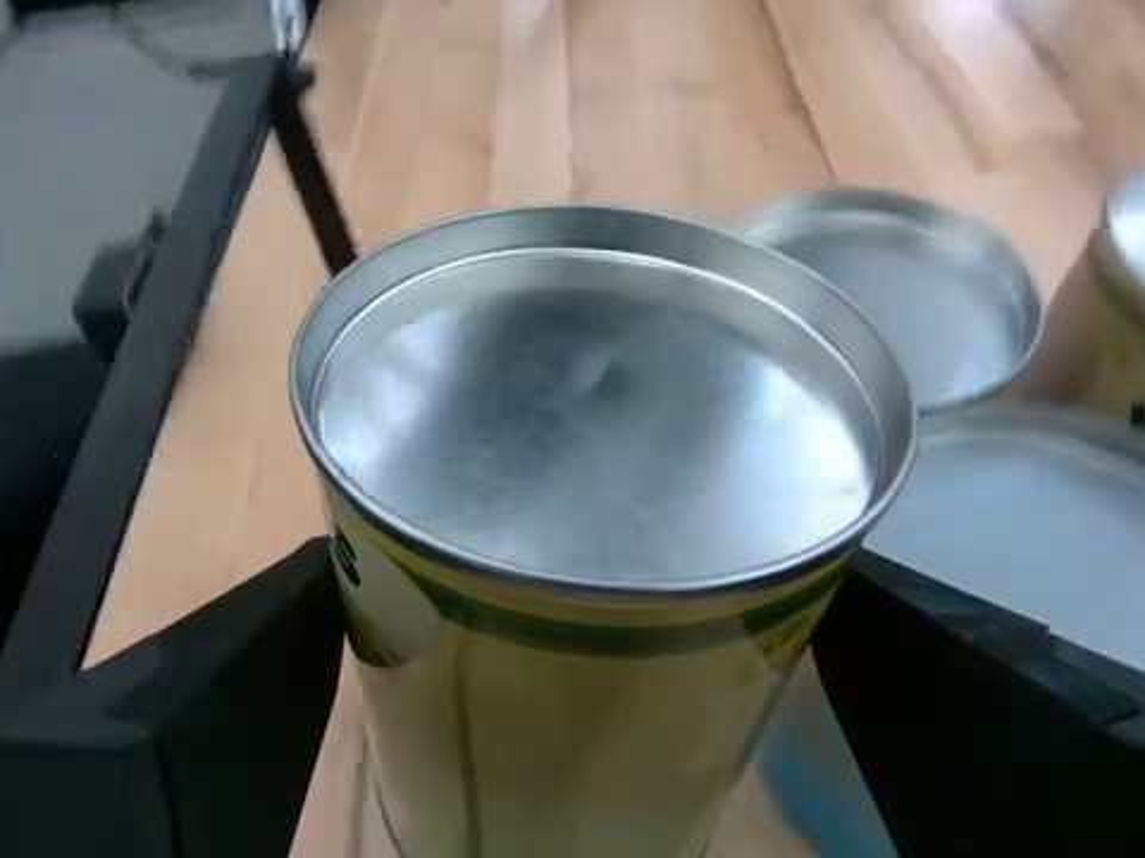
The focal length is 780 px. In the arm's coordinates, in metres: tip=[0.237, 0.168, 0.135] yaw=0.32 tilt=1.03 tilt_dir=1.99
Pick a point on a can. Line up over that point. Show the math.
Can: pixel (602, 515)
Spot straight below the gripper: (585, 566)
Error right in the image ≈ 0.004 m
Error up in the image ≈ -0.011 m (measured in the arm's xy plane; from this camera angle, the point appears above the landing spot)
Image right, in the arm's axes = (cos(yaw), sin(yaw)) = (cos(0.32), sin(0.32)) = (0.949, 0.315)
Image up, in the arm's axes = (-sin(yaw), cos(yaw)) = (-0.315, 0.949)
Move = error right × image right + error up × image up = 0.004 × (0.949, 0.315) + (-0.011) × (-0.315, 0.949) = (0.007, -0.009) m
Target = tip + move = (0.237, 0.168) + (0.007, -0.009) = (0.244, 0.159) m
Distance to move = √(0.007² + (-0.009)²) = 0.011 m
Lined up before the move (within 0.02 m)? 0.011 < 0.02, so yes
